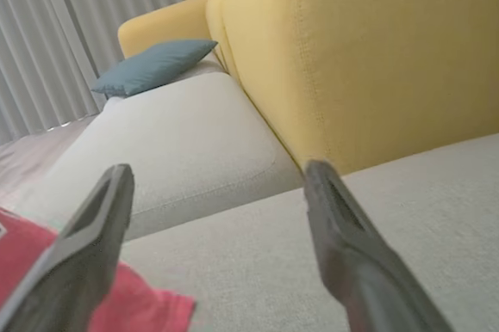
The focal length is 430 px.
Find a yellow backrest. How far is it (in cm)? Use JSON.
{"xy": [360, 21], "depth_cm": 53.8}
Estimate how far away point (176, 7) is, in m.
2.862
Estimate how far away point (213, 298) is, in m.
0.334
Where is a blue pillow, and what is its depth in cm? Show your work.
Position in the image: (149, 68)
Endpoints: (100, 93), (210, 40)
Apparent span = √((210 - 100)² + (93 - 40)²) = 122 px
True span ≈ 52.7 cm
Depth = focal length × true span / apparent span = 430 × 52.7 / 122 = 185.7 cm
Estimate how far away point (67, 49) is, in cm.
369.7
